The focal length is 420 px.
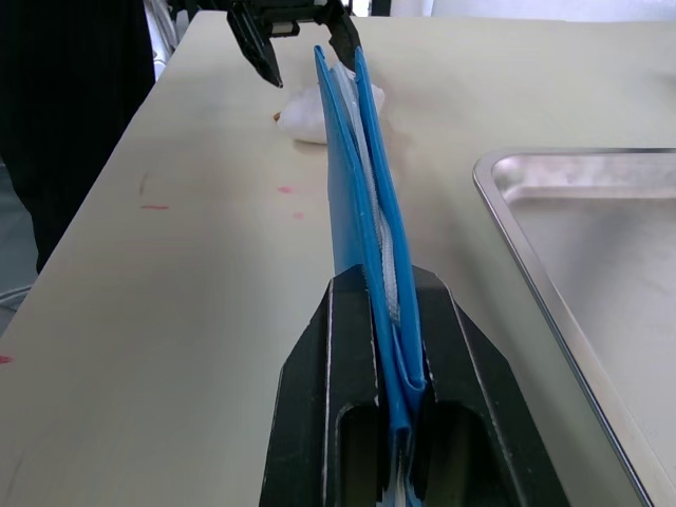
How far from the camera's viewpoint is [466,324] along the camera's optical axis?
0.07m

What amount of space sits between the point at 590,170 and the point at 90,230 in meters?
0.31

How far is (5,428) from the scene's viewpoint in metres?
0.15

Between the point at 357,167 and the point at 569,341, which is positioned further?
the point at 569,341

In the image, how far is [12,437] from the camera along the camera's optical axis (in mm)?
148

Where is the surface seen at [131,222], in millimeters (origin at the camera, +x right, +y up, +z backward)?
(-124, 15, -244)

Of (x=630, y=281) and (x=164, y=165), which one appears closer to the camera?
(x=630, y=281)

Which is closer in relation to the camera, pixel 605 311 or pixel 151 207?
pixel 605 311

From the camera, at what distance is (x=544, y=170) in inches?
10.57

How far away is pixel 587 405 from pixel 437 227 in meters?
0.12

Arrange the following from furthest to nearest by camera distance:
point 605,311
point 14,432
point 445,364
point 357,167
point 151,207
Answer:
point 151,207 > point 605,311 > point 14,432 > point 357,167 > point 445,364

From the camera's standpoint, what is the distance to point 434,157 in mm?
306

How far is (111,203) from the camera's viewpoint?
25.8 cm

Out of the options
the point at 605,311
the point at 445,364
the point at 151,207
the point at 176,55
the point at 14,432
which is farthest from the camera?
the point at 176,55

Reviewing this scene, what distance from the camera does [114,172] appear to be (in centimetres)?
28.6

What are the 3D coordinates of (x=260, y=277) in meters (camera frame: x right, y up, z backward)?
(-0.041, -0.015, -0.211)

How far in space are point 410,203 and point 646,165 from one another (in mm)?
160

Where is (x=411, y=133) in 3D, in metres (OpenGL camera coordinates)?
(0.057, 0.093, -0.336)

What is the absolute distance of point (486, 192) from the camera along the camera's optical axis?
0.766 ft

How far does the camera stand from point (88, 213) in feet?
0.82

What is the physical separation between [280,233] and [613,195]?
22.0 centimetres

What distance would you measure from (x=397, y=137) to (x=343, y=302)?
0.910 ft

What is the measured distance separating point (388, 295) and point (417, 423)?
0.068ft
